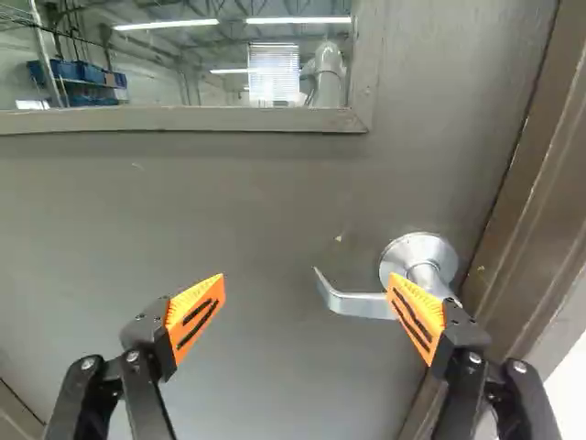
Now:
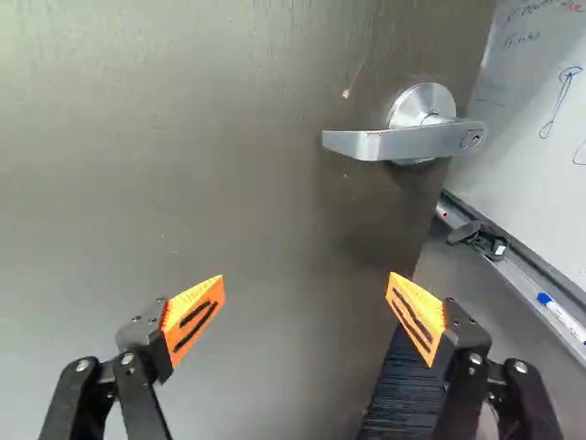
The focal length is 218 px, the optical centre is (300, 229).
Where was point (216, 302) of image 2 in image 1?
moved
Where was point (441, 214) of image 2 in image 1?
hidden
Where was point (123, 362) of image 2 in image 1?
on the gripper
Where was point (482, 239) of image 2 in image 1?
hidden
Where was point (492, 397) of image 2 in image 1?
on the gripper
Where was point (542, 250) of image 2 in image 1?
hidden
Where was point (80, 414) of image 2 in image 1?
on the gripper
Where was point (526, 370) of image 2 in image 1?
on the gripper
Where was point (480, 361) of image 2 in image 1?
on the gripper
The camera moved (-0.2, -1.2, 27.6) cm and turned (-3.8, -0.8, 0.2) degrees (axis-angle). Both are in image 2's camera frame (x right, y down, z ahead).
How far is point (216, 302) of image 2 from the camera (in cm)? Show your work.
Match in image 1: it moved, so can't triangulate
Depth by eye: about 17.0 cm
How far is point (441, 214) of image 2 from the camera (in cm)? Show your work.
Match in image 1: hidden, so can't triangulate
Depth by eye: about 80.4 cm
